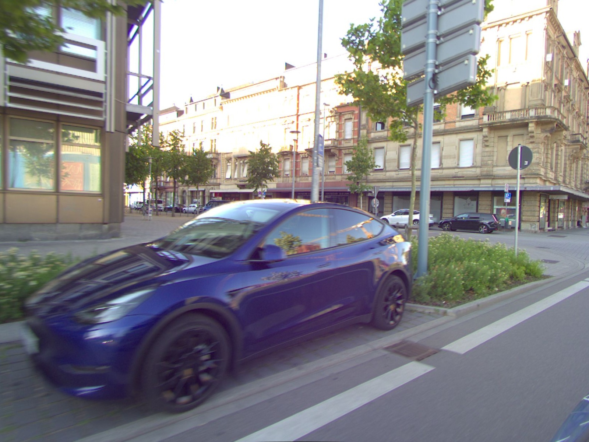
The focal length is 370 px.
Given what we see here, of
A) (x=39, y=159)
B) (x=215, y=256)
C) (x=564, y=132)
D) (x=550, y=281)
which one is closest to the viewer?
(x=215, y=256)

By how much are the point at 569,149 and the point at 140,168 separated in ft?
136

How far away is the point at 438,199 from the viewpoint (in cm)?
3240

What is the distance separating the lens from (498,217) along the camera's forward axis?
2571cm

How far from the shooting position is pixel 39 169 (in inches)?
442

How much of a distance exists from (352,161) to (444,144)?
14106 mm

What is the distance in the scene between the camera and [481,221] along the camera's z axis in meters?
26.2

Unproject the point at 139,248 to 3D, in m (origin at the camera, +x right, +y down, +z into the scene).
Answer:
(-1.55, 0.27, 3.70)

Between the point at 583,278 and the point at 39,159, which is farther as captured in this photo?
the point at 39,159

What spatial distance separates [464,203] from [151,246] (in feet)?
104

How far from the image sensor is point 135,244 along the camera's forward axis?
3.97 meters

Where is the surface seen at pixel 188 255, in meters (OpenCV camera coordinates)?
(-0.93, 0.30, 3.24)

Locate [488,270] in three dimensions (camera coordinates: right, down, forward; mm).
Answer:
(3589, 877, 6707)

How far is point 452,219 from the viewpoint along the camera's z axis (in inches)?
1086

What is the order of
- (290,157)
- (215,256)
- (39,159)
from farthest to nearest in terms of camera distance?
(290,157) > (39,159) > (215,256)

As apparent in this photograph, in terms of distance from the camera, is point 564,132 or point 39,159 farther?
point 564,132

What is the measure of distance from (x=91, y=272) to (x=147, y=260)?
48 centimetres

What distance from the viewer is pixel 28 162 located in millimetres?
11065

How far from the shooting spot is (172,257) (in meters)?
3.30

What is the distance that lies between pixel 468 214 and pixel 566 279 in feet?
63.0

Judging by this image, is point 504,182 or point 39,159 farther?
point 504,182

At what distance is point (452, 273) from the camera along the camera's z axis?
252 inches

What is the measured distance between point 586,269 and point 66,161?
15.6 metres
